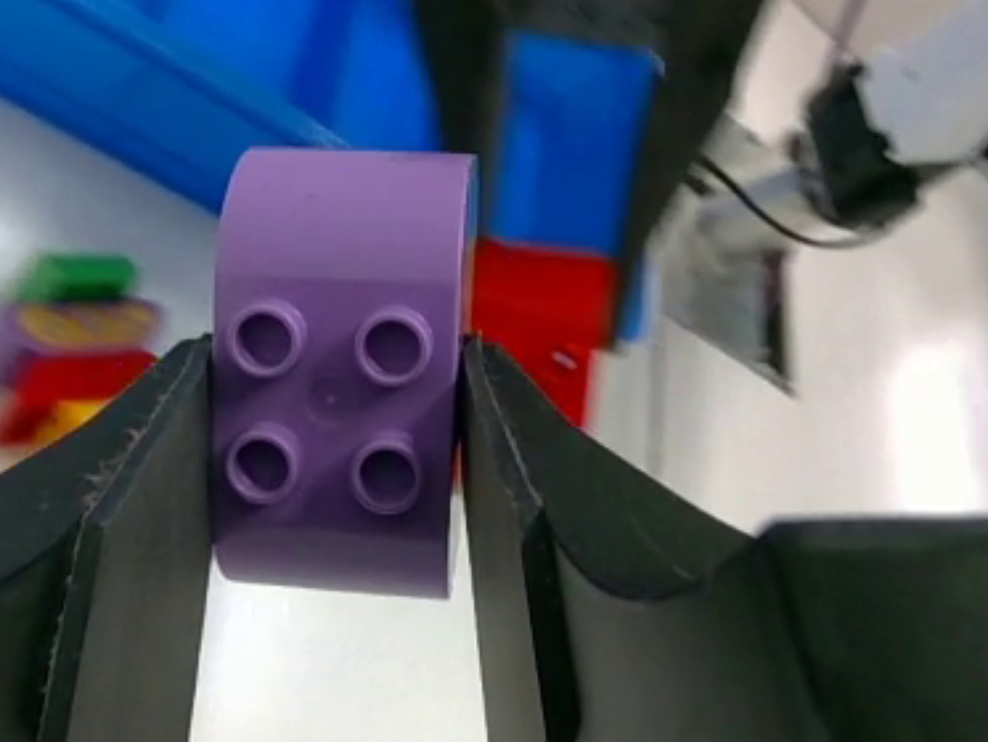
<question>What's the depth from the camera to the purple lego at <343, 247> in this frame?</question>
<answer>I'd estimate 132 mm.</answer>
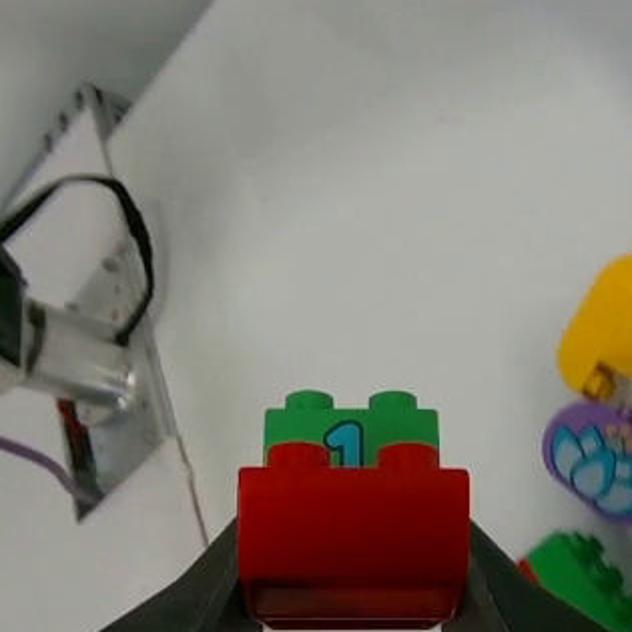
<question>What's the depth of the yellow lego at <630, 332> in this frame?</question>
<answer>I'd estimate 305 mm.</answer>
